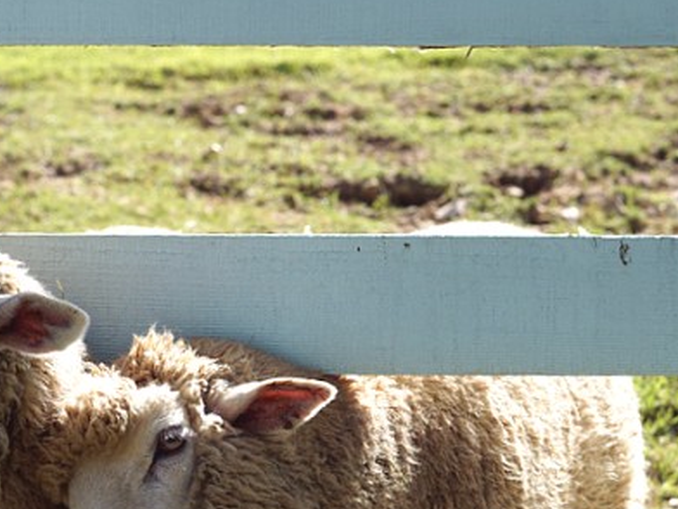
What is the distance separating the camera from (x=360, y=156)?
9.21m

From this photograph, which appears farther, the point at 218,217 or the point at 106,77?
the point at 106,77

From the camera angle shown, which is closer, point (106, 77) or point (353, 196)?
point (353, 196)

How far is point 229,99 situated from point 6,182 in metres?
2.23

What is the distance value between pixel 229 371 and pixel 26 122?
7147mm

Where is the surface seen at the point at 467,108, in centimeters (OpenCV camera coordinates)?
(82, -94, 1026)

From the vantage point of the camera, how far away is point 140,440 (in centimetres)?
294

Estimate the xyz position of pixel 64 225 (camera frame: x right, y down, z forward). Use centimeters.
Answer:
(-141, -15, 806)

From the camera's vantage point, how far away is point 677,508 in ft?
19.2

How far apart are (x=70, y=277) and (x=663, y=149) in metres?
6.74

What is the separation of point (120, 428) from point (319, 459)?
0.45 metres

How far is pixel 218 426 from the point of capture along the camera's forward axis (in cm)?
301

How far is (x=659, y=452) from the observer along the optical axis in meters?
6.18

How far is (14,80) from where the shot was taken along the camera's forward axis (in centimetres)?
1085

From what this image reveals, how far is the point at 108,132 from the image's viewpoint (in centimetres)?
968

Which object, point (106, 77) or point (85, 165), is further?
point (106, 77)

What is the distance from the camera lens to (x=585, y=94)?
1046 cm

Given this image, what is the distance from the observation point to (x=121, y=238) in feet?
9.57

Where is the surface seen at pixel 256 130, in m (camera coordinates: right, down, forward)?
(-0.51, -0.77, 9.82)

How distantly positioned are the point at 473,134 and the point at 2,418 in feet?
22.7

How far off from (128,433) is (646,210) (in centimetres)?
588
